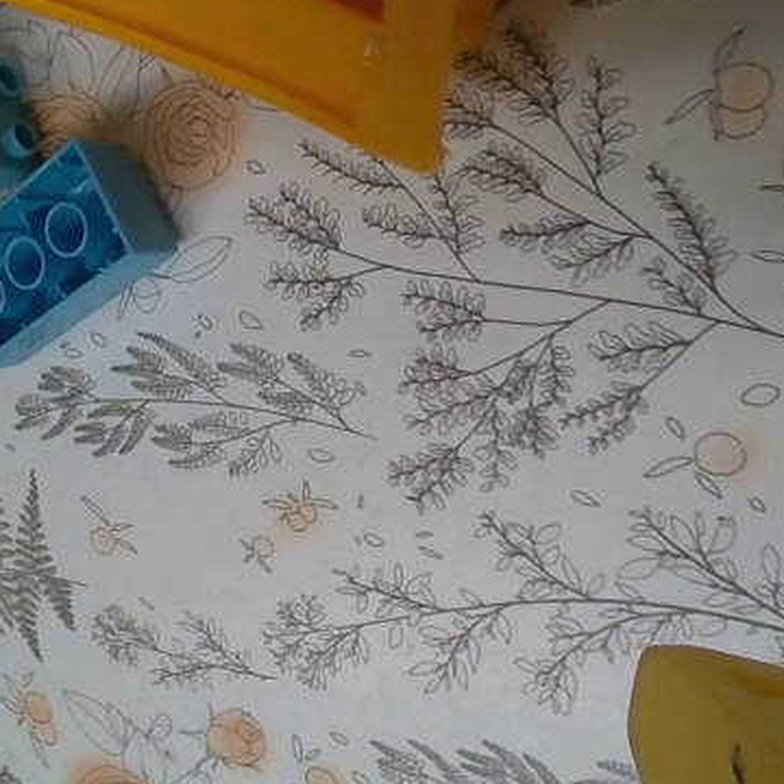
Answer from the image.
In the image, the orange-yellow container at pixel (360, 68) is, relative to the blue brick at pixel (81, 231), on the right.
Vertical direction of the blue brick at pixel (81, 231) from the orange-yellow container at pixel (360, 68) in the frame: down
